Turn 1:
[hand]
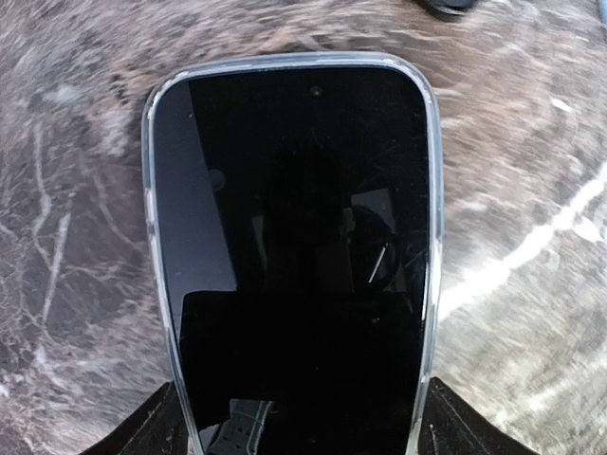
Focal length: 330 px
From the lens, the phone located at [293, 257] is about 80 mm away.
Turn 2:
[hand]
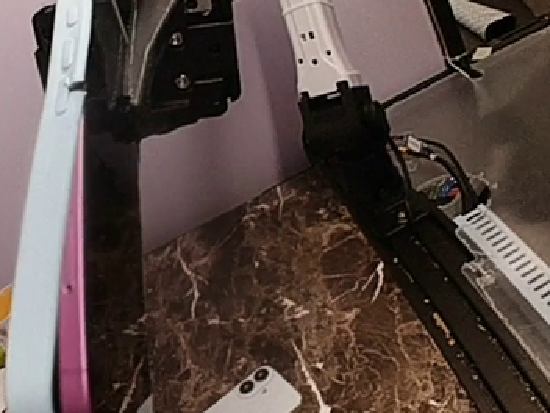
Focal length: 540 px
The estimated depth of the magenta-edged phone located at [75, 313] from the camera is 109 mm.
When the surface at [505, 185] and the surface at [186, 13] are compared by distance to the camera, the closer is the surface at [186, 13].
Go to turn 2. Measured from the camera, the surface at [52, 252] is 114 mm away.
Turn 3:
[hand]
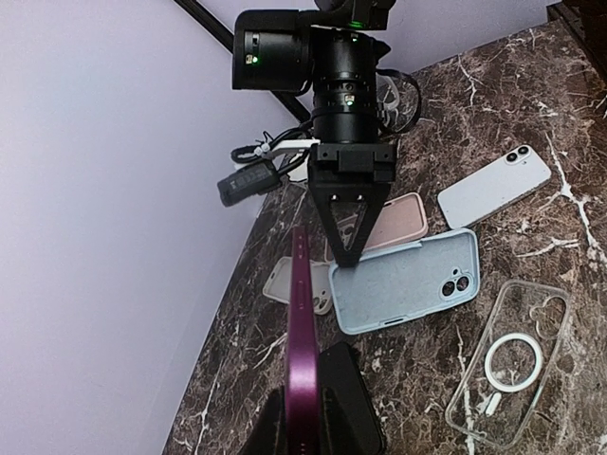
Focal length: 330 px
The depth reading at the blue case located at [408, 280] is 289 mm.
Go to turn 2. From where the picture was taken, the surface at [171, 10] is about 218 mm away.
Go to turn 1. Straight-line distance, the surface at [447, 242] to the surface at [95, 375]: 131 mm.
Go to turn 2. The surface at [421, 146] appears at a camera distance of 661 mm.
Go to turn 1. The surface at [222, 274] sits 80 mm from the camera.
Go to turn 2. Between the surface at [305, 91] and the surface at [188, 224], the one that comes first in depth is the surface at [305, 91].
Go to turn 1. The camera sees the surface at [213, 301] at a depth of 81 mm.
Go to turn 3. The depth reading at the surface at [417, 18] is 576 mm.
